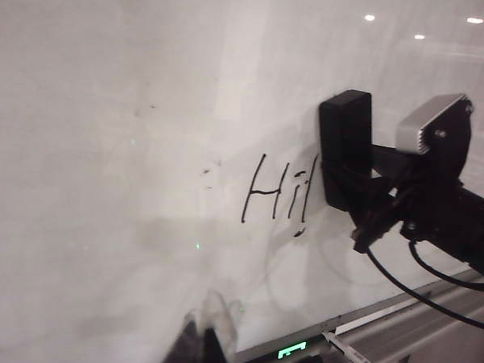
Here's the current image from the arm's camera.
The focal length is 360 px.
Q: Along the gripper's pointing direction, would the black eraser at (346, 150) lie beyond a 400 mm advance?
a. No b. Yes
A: a
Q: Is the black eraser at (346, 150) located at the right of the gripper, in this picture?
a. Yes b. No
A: a
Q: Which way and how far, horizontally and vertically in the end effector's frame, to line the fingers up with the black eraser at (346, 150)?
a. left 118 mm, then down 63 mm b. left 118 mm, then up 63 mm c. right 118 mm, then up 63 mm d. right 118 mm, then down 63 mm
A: d
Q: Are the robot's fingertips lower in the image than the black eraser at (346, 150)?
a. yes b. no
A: a
